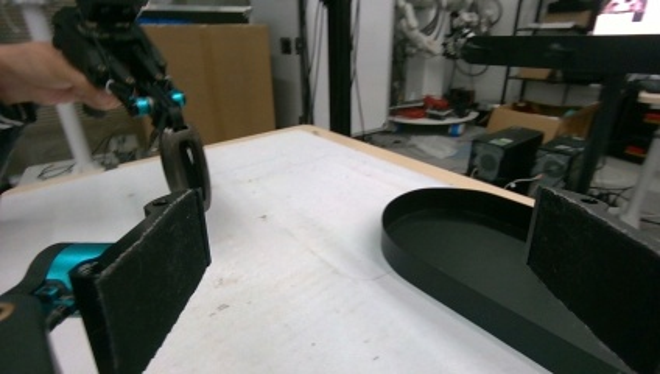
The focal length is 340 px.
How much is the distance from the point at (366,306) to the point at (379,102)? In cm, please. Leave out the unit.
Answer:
275.3
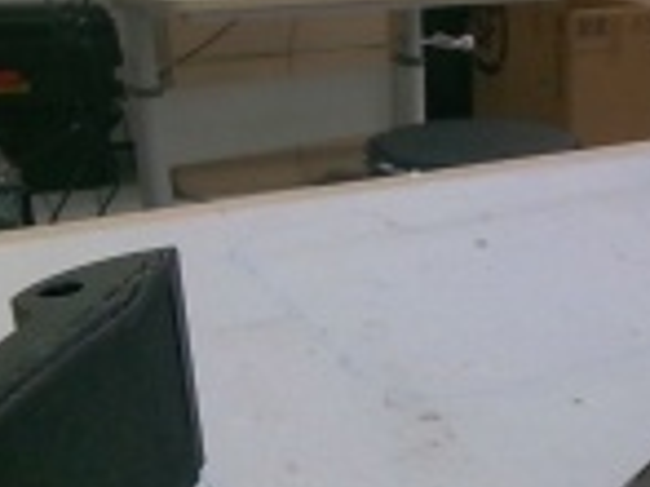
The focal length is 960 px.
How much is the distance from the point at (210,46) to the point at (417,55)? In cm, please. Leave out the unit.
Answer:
43.2
